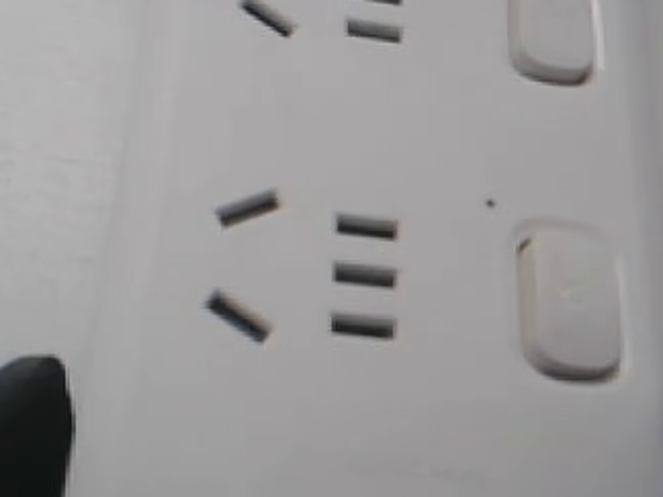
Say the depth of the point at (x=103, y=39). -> 14.0 cm
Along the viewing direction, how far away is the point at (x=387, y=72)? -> 11.2 cm
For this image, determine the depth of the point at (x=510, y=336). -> 10.1 cm
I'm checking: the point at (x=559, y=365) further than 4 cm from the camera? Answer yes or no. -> Yes
